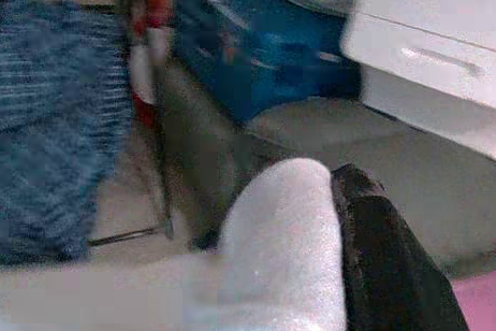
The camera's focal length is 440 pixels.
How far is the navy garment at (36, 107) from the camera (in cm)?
57.3
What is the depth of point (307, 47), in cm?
85.0
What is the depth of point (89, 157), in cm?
64.8
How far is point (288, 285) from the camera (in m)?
0.060
